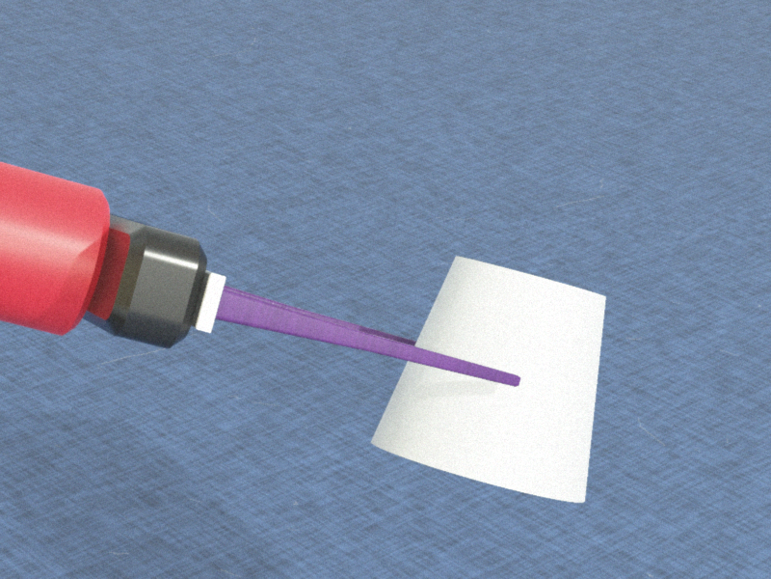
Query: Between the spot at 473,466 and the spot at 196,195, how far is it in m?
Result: Around 0.64 m
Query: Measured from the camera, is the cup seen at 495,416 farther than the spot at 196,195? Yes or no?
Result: No
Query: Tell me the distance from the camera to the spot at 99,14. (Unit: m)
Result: Around 1.74 m
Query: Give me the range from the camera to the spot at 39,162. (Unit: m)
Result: Around 1.45 m
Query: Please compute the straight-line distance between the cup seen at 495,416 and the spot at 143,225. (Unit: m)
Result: Around 0.16 m
